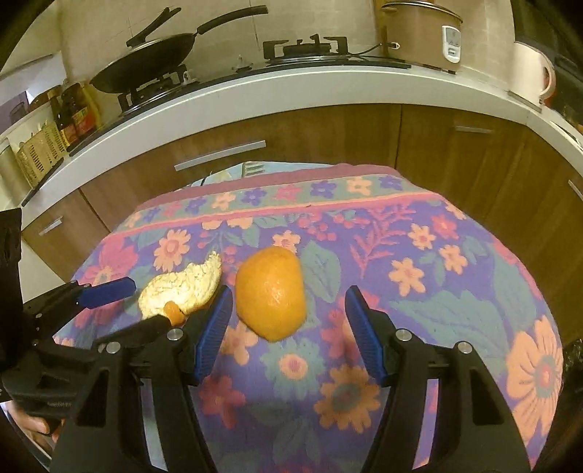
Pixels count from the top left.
Which is at a greater distance from the camera, the spot at pixel column 152, row 314 or the spot at pixel column 353, row 386? Tell me briefly.
Farther: the spot at pixel column 152, row 314

I'm trying to figure out if the spot at pixel column 137, row 234 or the spot at pixel column 202, row 61 is closer to the camera. Which? Answer in a sentence.
The spot at pixel column 137, row 234 is nearer the lens.

Q: distance between the spot at pixel column 353, row 386 and the spot at pixel column 286, row 313? Give it in cm. A rough figure will do. Tell me briefly.
Around 6 cm, point to point.

whats closer to the camera the spot at pixel column 237, row 153 or the spot at pixel column 348, row 387
Answer in a sentence.
The spot at pixel column 348, row 387 is nearer the lens.

Camera-to-spot at pixel column 286, row 313 range? Give it in cm. A rough figure will do. Answer in a sentence.
I'd say 14 cm.

how far away is the spot at pixel column 137, row 234 from the spot at pixel column 348, row 387
Give it in cm. A rough figure will do. Answer in a sentence.
My estimate is 29 cm.

